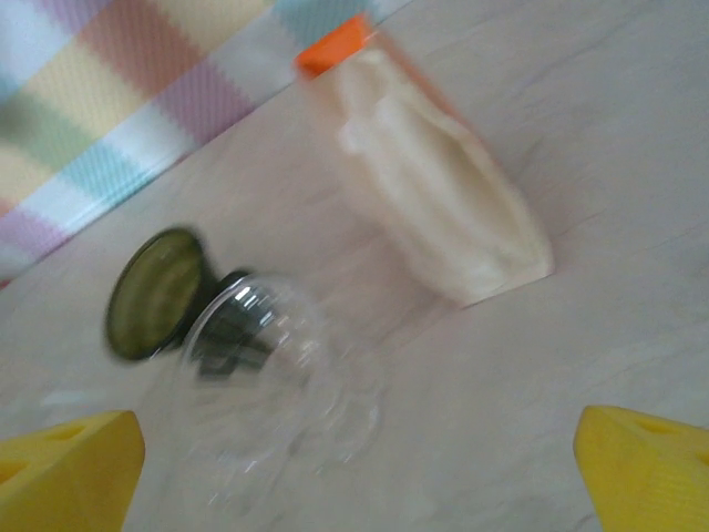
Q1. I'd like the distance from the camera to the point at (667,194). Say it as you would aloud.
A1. Twenty-four centimetres

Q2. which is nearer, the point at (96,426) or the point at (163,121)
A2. The point at (96,426)

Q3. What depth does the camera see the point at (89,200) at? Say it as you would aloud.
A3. Fifty-nine centimetres

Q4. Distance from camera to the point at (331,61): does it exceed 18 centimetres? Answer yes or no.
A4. Yes

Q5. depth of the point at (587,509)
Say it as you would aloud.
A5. Twenty centimetres

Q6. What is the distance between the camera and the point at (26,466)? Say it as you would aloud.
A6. Seven centimetres

